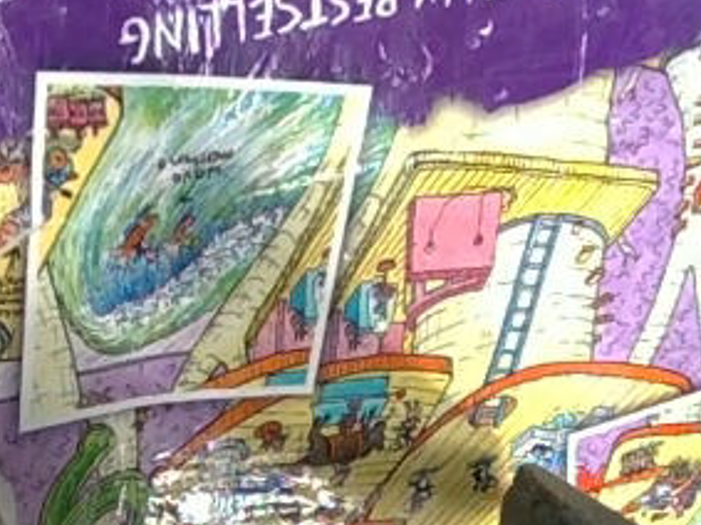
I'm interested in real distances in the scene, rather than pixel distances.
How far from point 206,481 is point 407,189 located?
0.043 meters

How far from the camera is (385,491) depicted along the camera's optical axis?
145 mm

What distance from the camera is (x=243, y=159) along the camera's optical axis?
0.116m

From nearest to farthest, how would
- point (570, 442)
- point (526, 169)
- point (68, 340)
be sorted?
1. point (68, 340)
2. point (526, 169)
3. point (570, 442)

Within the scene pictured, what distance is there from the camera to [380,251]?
0.130 meters

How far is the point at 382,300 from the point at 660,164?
0.041 m

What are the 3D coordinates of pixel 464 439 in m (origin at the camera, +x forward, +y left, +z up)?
(0.147, -0.015, -0.024)

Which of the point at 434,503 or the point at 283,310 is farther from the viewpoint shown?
the point at 434,503

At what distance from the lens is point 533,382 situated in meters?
0.149

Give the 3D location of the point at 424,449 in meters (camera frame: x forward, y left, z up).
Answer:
(0.145, -0.010, -0.025)

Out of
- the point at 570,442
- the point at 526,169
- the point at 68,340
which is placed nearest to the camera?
the point at 68,340

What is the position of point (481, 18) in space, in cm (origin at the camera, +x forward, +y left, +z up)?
(12.4, -1.4, 2.7)

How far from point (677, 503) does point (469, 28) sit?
88mm

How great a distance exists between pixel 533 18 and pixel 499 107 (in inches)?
0.41

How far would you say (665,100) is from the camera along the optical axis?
13.9 centimetres

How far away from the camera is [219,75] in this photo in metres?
0.111

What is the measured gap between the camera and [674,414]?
16.2cm

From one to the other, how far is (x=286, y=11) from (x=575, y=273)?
0.181 ft

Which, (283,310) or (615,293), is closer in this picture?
(283,310)

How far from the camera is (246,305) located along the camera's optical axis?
0.124 metres

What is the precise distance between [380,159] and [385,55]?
0.039 ft

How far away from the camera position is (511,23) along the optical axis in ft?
0.413

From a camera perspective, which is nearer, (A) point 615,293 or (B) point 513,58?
(B) point 513,58
